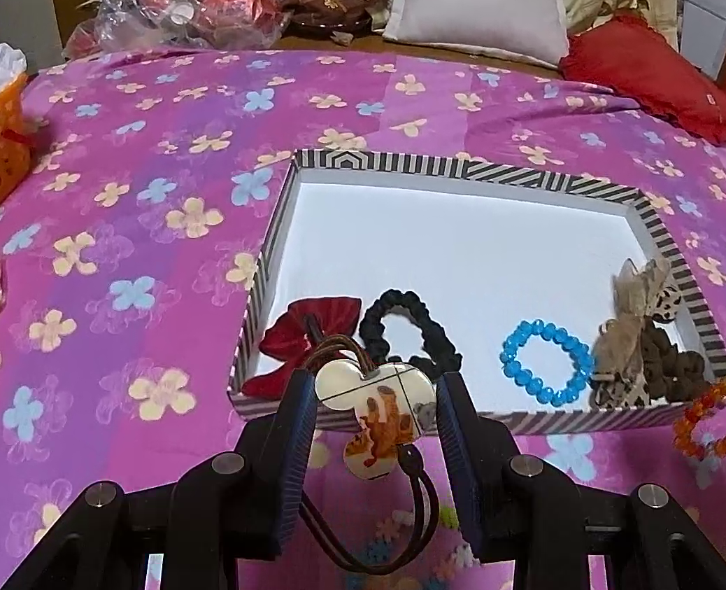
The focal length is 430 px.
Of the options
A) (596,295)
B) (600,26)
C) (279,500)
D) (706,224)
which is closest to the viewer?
(279,500)

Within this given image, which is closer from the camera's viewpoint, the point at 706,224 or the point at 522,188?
the point at 522,188

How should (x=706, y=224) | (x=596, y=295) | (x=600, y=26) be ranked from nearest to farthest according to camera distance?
(x=596, y=295) < (x=706, y=224) < (x=600, y=26)

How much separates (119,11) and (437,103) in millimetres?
600

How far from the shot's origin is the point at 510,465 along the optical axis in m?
0.078

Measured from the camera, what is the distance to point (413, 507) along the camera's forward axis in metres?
0.206

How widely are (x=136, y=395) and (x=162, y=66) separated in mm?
593

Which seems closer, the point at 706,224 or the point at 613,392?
the point at 613,392

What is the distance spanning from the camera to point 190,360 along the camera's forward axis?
25.6 cm

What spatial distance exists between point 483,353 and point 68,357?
28.3cm

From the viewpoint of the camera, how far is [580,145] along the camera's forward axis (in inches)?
18.28

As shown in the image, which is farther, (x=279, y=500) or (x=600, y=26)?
(x=600, y=26)

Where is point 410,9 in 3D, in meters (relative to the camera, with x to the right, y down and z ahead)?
(0.094, -0.586, 0.744)

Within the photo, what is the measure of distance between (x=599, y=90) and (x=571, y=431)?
0.630m

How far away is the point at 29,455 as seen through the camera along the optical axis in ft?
0.650

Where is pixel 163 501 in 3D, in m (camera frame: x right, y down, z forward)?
(-0.040, 0.041, 0.072)

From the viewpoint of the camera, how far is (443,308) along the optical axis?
0.288 metres

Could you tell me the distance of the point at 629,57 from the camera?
0.632m

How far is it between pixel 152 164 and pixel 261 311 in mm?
251

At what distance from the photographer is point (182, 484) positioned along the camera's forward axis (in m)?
0.072

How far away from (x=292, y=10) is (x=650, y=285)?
817 millimetres

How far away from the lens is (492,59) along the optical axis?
29.60 inches

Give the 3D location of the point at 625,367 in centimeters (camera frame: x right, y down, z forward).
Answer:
(16.4, 4.6, 23.1)
